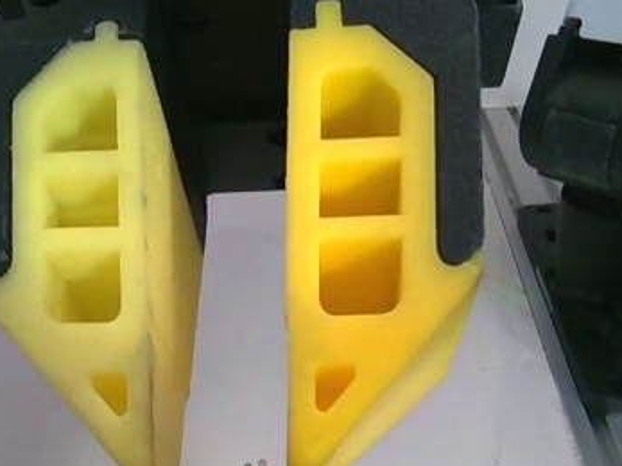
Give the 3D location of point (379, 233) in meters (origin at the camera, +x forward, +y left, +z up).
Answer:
(0.093, -0.009, 0.000)

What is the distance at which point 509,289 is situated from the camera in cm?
44.6

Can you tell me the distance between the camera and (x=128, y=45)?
0.334 feet

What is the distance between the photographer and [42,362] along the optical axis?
0.091 meters

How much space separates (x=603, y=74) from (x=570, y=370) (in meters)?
0.149

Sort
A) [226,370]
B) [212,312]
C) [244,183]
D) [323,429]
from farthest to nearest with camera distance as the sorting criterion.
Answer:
[212,312] → [226,370] → [244,183] → [323,429]

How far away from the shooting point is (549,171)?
376 mm

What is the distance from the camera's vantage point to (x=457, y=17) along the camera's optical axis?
101 millimetres

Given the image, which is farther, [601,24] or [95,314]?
[601,24]

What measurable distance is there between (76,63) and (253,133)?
50 mm

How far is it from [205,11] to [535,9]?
60.4 centimetres

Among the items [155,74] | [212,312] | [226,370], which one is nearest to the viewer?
[155,74]

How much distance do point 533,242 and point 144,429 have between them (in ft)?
1.385

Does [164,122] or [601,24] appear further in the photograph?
[601,24]

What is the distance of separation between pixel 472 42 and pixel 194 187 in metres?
0.064

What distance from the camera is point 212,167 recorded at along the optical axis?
152mm

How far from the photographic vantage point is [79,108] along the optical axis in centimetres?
10.2

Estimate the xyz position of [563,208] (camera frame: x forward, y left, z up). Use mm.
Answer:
(402, -138, 13)

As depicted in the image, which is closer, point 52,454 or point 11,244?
point 11,244

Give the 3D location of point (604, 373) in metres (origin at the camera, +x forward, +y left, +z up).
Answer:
(0.361, -0.147, -0.071)

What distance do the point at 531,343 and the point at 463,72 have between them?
0.329 meters

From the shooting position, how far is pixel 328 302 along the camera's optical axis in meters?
0.099

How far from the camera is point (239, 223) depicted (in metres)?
0.550
